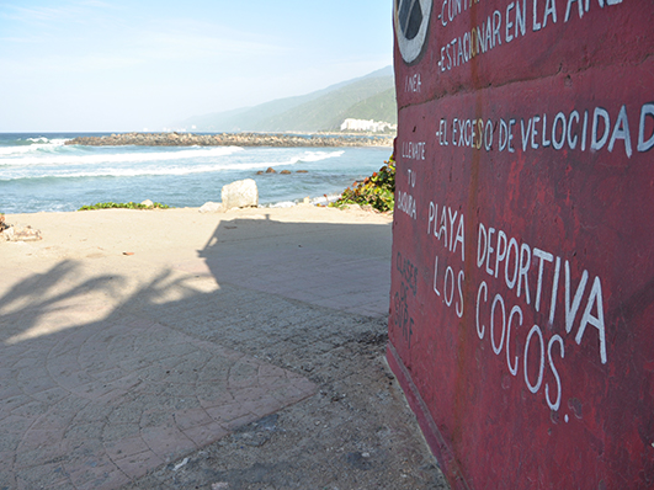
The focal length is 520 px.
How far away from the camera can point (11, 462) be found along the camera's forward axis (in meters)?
2.60

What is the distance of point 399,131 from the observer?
3.51 metres

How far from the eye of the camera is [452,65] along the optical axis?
2326mm

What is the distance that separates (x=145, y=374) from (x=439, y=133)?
2.50 m

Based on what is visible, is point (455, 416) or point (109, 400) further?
point (109, 400)

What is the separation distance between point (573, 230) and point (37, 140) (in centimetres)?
8097

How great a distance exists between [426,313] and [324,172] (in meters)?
29.6

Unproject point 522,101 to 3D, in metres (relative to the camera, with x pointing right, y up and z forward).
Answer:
(0.62, 0.45, 1.66)

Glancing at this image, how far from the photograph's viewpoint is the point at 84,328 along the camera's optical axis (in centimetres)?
453

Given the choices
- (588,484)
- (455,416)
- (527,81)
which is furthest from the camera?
(455,416)

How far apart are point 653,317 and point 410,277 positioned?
207cm

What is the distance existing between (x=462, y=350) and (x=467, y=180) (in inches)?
28.0

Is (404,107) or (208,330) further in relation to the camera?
(208,330)

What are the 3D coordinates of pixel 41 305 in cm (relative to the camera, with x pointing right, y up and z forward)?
(-285, -61, 514)

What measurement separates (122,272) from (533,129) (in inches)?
232

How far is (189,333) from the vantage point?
4.35 meters

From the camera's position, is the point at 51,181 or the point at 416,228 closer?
the point at 416,228

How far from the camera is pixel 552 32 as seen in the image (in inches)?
57.7

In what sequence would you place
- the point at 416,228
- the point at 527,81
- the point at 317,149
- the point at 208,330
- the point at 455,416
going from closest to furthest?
the point at 527,81, the point at 455,416, the point at 416,228, the point at 208,330, the point at 317,149

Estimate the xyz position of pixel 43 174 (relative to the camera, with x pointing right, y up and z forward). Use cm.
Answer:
(-1602, 400, 2911)

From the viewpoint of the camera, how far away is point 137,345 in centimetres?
411

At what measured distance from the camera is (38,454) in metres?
2.66

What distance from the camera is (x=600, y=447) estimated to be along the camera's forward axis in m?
1.25
